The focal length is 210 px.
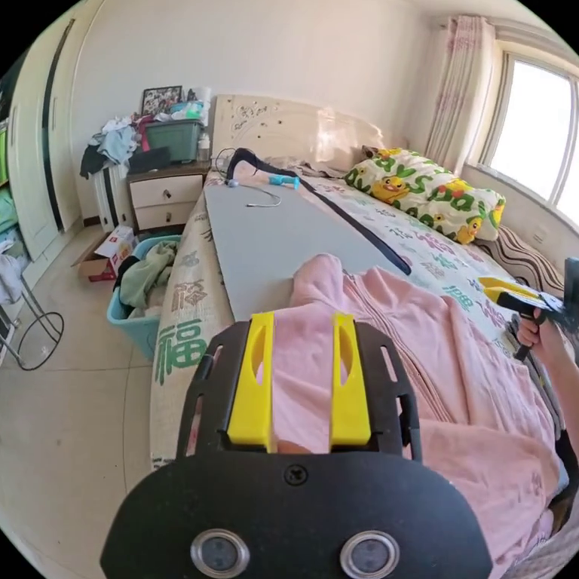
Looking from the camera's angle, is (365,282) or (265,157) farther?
(265,157)

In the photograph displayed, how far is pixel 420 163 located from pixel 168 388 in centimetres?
197.3

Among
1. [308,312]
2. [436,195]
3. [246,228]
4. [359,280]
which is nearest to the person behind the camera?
[308,312]

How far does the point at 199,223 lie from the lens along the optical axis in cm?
71.2

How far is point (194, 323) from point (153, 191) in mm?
1493

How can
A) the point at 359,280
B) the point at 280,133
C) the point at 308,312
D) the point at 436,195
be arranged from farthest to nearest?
the point at 280,133 → the point at 436,195 → the point at 359,280 → the point at 308,312

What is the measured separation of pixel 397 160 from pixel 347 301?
5.324ft

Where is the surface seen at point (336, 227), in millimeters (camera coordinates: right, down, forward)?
(178, -241, 785)

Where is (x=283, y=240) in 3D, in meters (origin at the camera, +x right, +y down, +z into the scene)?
(-0.020, -0.147, 0.621)

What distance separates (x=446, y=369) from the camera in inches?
12.05

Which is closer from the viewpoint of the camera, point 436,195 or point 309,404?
point 309,404

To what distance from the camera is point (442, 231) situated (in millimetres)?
1108

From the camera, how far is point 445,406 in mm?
248

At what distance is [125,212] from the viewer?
4.516 feet

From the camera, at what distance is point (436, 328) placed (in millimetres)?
393

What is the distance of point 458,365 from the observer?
315 millimetres

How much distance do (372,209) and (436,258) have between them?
557mm

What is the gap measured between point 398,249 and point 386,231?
197mm

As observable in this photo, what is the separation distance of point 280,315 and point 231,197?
2.725 feet

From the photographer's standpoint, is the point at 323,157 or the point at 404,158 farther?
the point at 323,157

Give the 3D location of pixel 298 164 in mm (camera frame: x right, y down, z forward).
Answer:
(69, -1074, 1656)

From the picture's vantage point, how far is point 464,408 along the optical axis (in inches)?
9.50

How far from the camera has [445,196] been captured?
3.723ft
